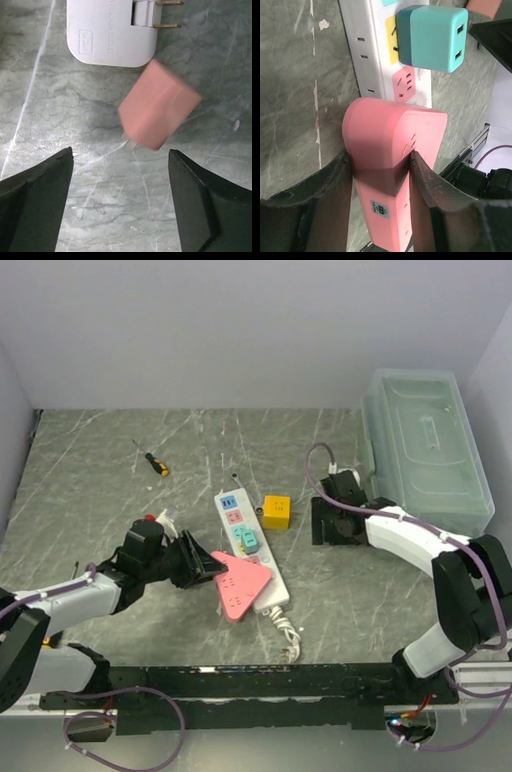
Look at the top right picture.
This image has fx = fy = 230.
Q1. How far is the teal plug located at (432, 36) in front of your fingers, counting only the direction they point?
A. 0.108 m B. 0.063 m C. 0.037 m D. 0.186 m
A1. B.

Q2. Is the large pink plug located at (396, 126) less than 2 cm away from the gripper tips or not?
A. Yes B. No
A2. B.

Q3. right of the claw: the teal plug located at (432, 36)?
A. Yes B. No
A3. A.

